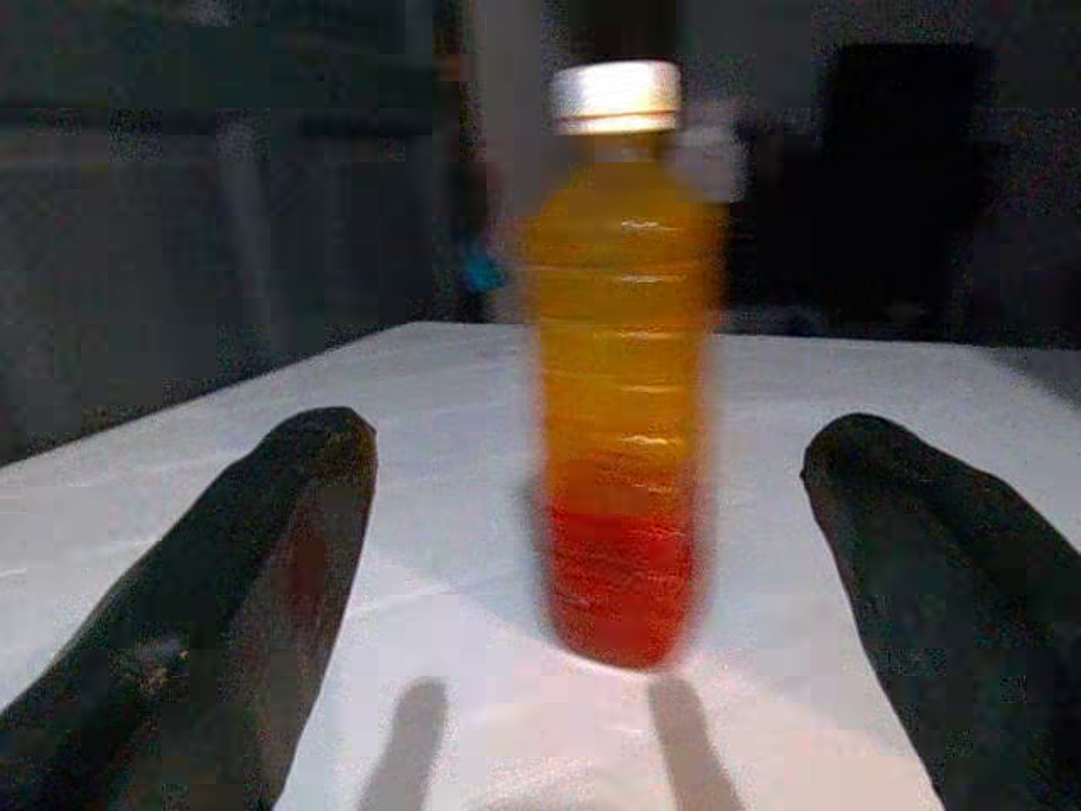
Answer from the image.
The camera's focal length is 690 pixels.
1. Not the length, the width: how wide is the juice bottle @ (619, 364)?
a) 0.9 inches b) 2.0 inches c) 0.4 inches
b)
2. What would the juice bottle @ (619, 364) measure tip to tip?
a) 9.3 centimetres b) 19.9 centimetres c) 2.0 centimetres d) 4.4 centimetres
b)
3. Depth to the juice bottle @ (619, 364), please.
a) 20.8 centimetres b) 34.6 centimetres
a)
